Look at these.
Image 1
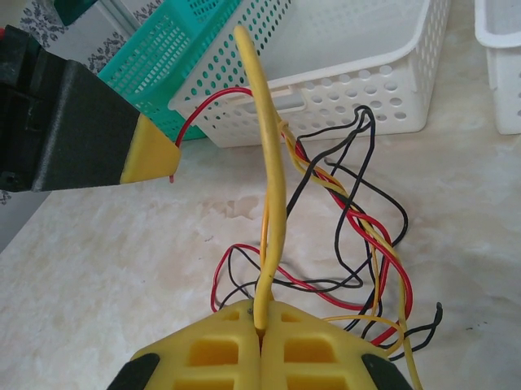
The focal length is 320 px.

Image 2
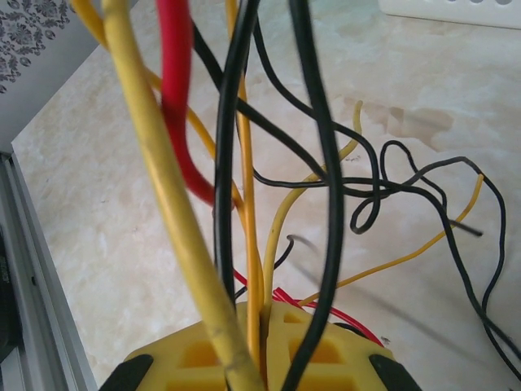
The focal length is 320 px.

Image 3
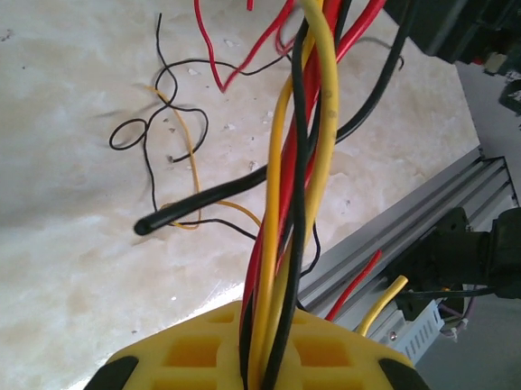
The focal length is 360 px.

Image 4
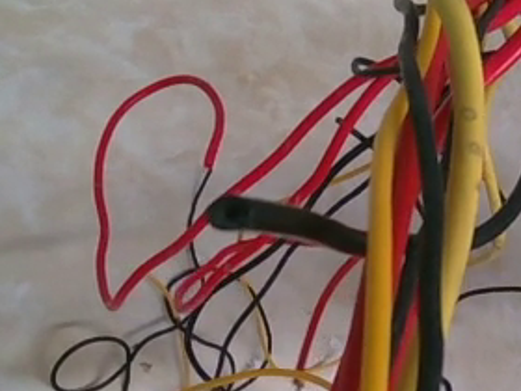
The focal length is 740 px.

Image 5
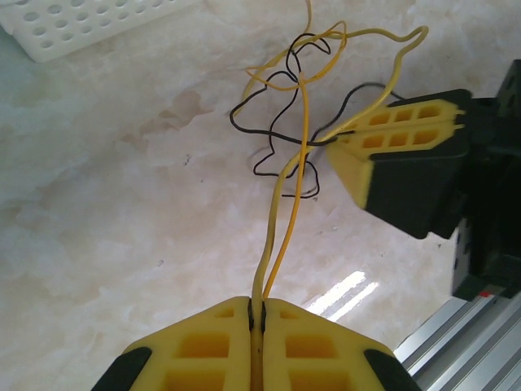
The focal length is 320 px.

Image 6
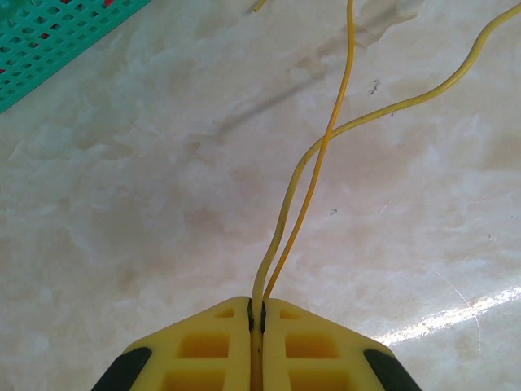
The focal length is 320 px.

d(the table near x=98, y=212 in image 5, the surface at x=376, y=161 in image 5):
19.9 cm.
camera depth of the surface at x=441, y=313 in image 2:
15.3 cm.
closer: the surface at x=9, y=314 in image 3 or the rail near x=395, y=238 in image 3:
The surface at x=9, y=314 in image 3.
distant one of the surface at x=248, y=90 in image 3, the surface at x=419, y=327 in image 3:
The surface at x=419, y=327 in image 3.
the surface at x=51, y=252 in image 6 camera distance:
26.4 cm.
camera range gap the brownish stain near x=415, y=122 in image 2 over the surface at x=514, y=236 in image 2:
4.9 cm.
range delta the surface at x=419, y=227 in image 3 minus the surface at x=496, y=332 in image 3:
-8.5 cm.
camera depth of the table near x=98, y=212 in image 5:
24.0 cm.
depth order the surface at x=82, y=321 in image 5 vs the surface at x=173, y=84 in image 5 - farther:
The surface at x=173, y=84 in image 5.
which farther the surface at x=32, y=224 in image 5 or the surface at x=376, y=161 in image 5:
The surface at x=32, y=224 in image 5.
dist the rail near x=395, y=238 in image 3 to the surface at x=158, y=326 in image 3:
29.3 cm.
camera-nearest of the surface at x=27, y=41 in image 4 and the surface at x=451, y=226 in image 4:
The surface at x=451, y=226 in image 4.
